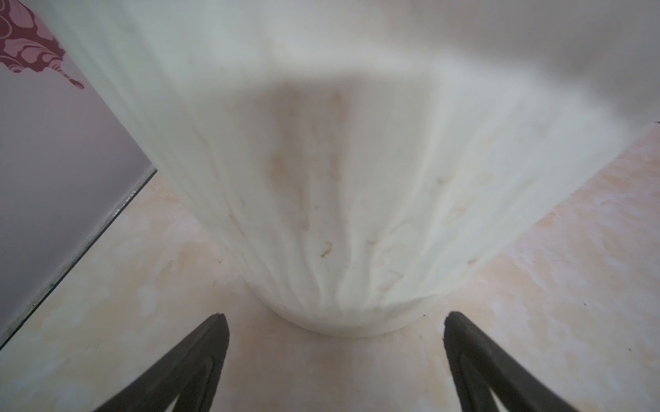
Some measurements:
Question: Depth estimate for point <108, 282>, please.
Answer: about 0.183 m

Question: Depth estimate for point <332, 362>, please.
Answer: about 0.153 m

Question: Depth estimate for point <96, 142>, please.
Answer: about 0.265 m

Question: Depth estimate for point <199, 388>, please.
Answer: about 0.080 m

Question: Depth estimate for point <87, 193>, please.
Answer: about 0.259 m

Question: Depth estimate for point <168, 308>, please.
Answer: about 0.172 m

